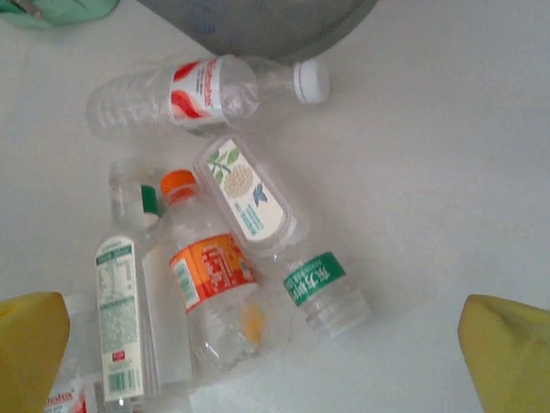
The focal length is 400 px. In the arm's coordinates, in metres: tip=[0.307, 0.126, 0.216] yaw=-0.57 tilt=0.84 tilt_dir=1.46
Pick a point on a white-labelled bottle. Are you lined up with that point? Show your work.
White-labelled bottle: pixel (210, 96)
Where the gripper would land if lowered straight down: (394, 290)
Gap right in the picture ≈ -0.113 m
Gap up in the picture ≈ 0.141 m
Picture right, in the arm's axes = (cos(yaw), sin(yaw)) = (cos(-0.57), sin(-0.57)) = (0.842, -0.540)
Picture up, in the arm's axes = (-sin(yaw), cos(yaw)) = (0.540, 0.842)
Move = gap right · picture right + gap up · picture up = -0.113 · (0.842, -0.540) + 0.141 · (0.540, 0.842) = (-0.019, 0.180) m
Goal = tip + move = (0.307, 0.126) + (-0.019, 0.180) = (0.288, 0.306) m
Length of the move = √((-0.019)² + 0.180²) = 0.181 m
Lined up (within 0.02 m)? 0.181 ≥ 0.02, so no
